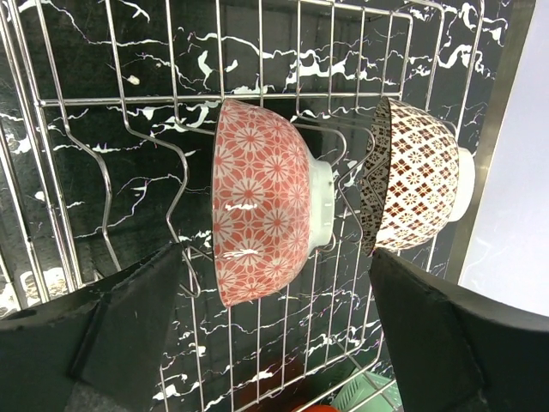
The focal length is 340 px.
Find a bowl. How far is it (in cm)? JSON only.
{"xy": [273, 201], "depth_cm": 14.6}
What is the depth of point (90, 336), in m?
0.078
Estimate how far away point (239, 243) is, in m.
0.144
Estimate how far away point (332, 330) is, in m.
0.421
